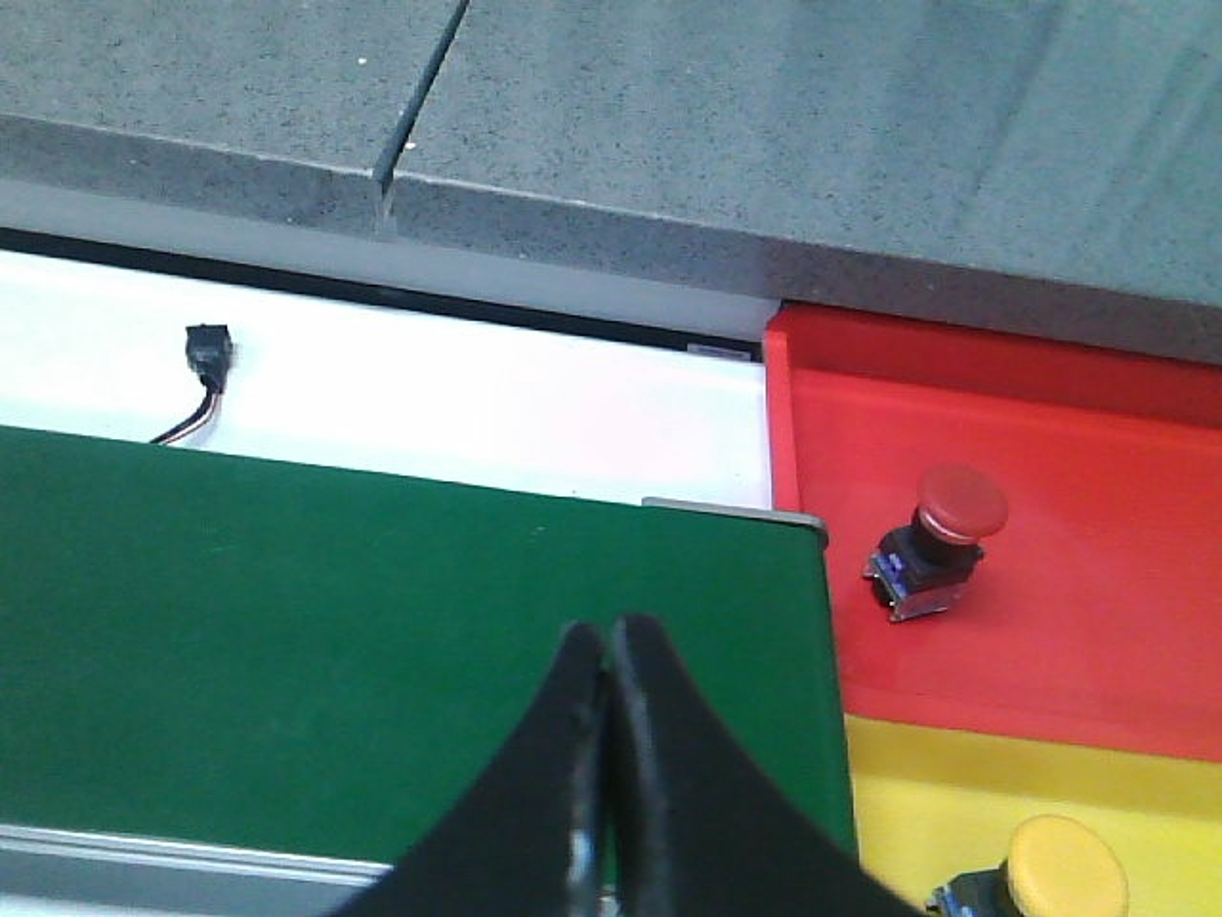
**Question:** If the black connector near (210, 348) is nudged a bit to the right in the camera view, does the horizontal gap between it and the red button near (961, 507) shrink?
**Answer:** yes

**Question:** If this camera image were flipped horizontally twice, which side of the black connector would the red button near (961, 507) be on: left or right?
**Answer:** right

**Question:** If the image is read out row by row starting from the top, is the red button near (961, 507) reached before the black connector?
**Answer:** no

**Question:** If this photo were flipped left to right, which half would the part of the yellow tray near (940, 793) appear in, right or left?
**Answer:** left

